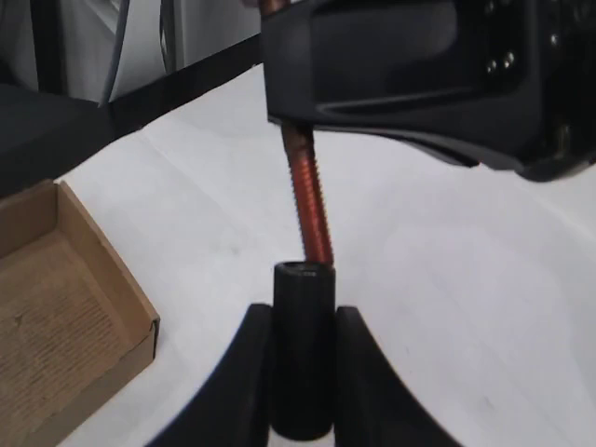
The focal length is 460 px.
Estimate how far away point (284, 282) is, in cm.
10.9
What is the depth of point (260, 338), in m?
0.098
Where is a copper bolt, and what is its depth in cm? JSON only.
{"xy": [306, 210], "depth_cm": 12.2}
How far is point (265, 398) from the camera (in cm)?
10.0
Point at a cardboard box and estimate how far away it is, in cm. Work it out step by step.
Position in the image: (104, 271)
Opposite edges: (79, 200), (79, 424)
Span in the image = 424 − 200 = 224 px
Real span ≈ 13.7 cm
Depth = focal length × real span / span in the image = 460 × 13.7 / 224 = 28.1 cm
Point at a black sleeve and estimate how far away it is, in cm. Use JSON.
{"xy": [303, 368], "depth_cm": 10.7}
